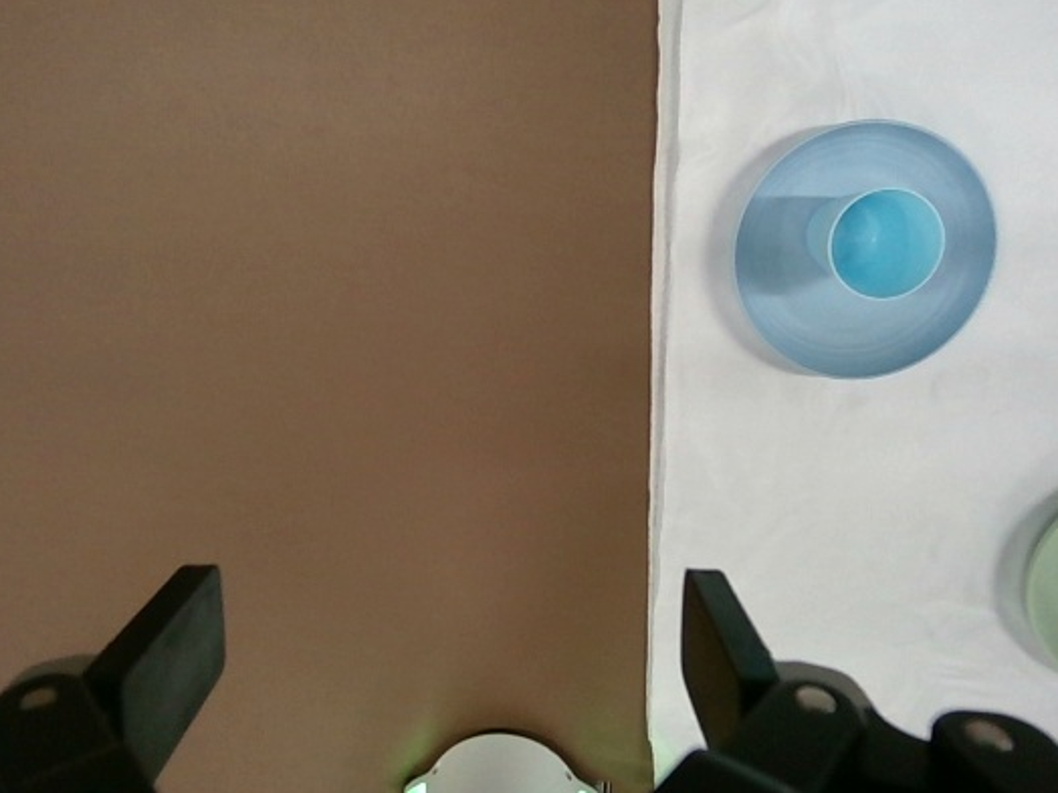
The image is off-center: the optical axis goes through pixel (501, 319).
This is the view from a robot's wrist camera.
quick one: x, y, z of the cup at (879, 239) from the camera in centimetres? axes x forward, y left, z up.
(58.1, -28.2, 6.0)
